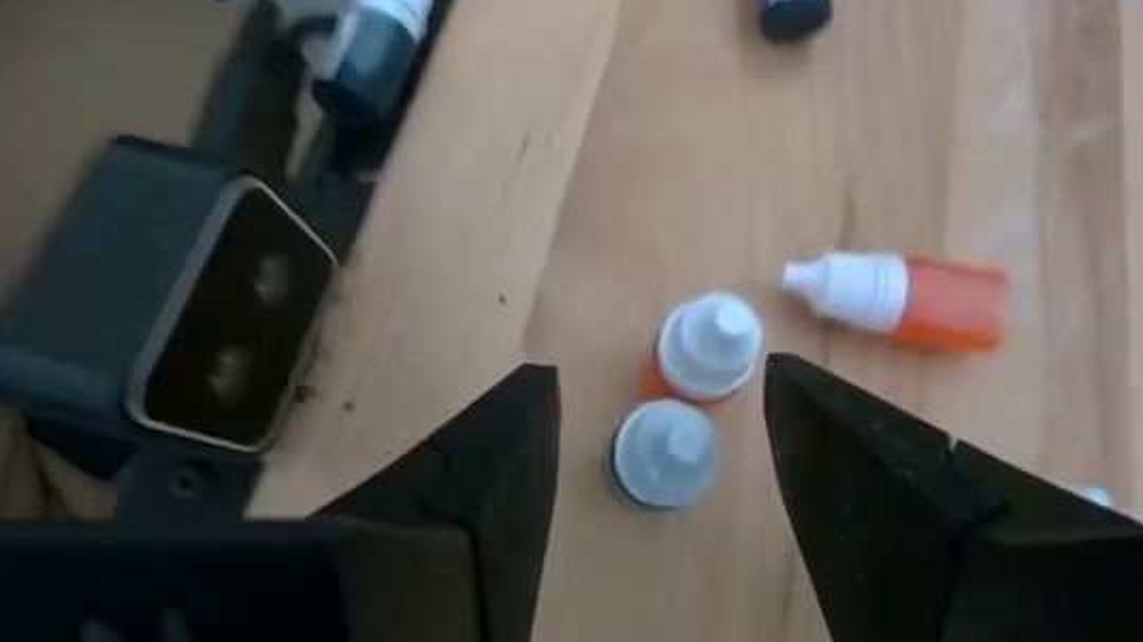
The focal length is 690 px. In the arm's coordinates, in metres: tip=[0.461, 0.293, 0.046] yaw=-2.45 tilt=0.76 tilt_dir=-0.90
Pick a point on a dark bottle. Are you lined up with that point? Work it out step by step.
Dark bottle: pixel (374, 33)
Going straight down, the gripper lands at: (661, 388)
Offset right in the image ≈ -0.064 m
Offset up in the image ≈ 0.091 m
Image right, in the arm's axes = (cos(yaw), sin(yaw)) = (cos(-2.45), sin(-2.45)) = (-0.770, -0.638)
Image up, in the arm's axes = (-sin(yaw), cos(yaw)) = (0.638, -0.770)
Move = offset right × image right + offset up × image up = -0.064 × (-0.770, -0.638) + 0.091 × (0.638, -0.770) = (0.107, -0.029) m
New position = tip + move = (0.461, 0.293) + (0.107, -0.029) = (0.568, 0.264) m
Distance to move = √(0.107² + (-0.029)²) = 0.111 m
Lined up (within 0.02 m)? 0.111 ≥ 0.02, so no
